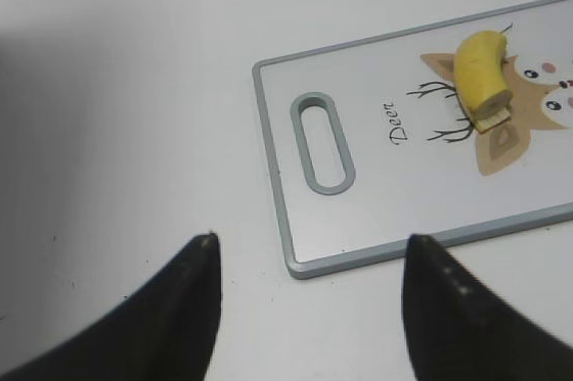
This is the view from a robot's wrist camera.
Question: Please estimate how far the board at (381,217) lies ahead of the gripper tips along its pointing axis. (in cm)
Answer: 22.0 cm

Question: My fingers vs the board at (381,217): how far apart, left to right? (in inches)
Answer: 2.1 in right

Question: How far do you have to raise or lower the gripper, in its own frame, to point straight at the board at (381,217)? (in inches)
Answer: 4.2 in down

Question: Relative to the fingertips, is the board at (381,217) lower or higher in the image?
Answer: higher

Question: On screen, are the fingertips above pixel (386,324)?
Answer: yes

